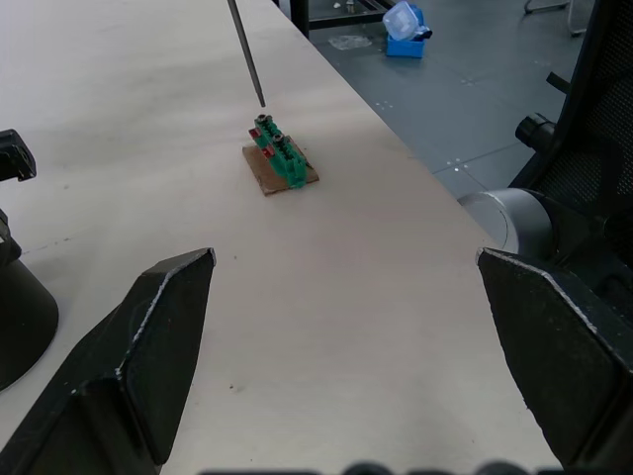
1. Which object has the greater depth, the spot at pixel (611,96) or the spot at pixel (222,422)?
spot at pixel (611,96)
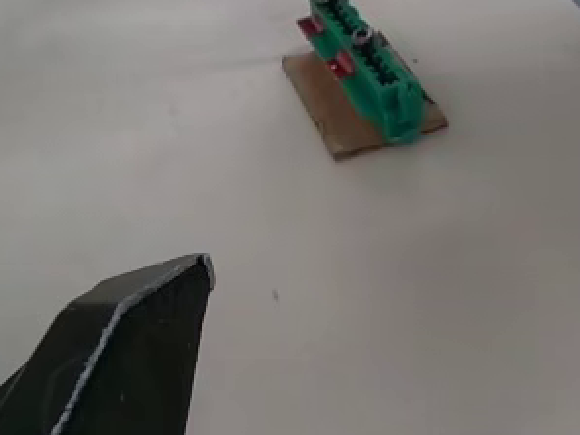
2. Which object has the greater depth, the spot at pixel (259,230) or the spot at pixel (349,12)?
spot at pixel (349,12)
